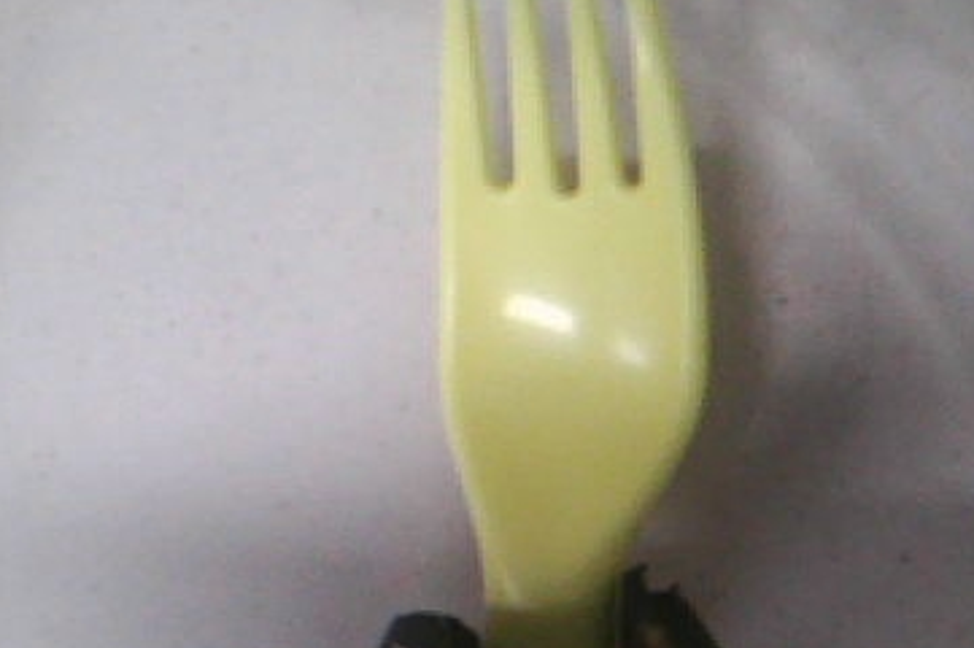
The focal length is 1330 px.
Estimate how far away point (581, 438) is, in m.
0.11
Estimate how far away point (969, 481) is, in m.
0.13
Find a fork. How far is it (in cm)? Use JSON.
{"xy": [573, 314], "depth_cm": 11.5}
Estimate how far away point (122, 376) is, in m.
0.14
